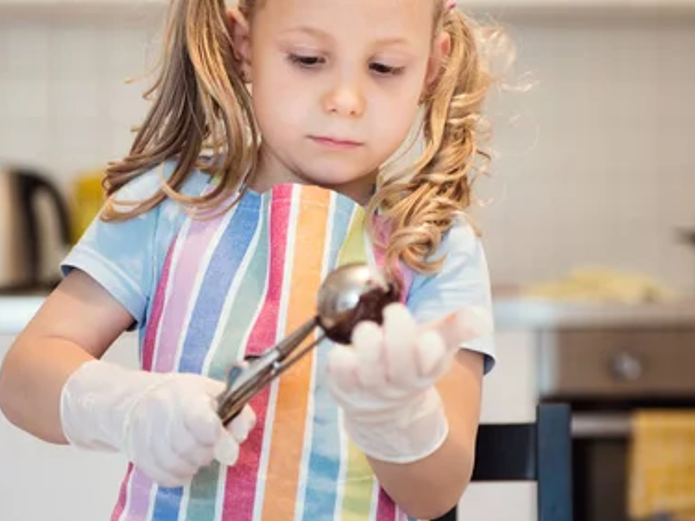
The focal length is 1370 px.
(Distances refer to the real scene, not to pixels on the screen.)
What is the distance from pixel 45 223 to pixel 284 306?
186 centimetres

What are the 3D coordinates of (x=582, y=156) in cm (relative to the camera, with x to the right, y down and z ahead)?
(47, -21, 271)

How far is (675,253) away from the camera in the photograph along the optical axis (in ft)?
8.87

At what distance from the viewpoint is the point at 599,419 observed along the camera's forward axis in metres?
2.20

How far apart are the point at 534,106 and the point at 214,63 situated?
6.23 ft

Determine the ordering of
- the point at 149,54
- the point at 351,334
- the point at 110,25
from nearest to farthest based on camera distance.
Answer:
the point at 351,334
the point at 149,54
the point at 110,25

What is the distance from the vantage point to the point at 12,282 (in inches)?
97.2

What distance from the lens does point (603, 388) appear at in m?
2.22

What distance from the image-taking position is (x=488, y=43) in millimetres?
957

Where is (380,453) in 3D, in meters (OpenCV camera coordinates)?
(0.02, 0.10, 0.71)

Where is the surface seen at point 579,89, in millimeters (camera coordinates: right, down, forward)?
(458, -337, 2708)

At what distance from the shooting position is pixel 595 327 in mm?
2217

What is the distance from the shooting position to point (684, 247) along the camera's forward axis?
271cm

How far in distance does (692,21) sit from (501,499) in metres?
1.09

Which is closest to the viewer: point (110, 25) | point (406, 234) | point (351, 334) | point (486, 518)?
point (351, 334)

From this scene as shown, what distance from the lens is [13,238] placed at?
8.08ft

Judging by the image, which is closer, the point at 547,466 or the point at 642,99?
the point at 547,466

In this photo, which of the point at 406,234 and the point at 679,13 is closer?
the point at 406,234

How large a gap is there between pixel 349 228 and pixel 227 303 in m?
0.09

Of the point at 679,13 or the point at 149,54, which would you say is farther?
the point at 679,13

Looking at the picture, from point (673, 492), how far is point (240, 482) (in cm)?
152

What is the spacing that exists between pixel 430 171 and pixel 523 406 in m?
1.37

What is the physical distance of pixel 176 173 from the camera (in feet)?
2.83
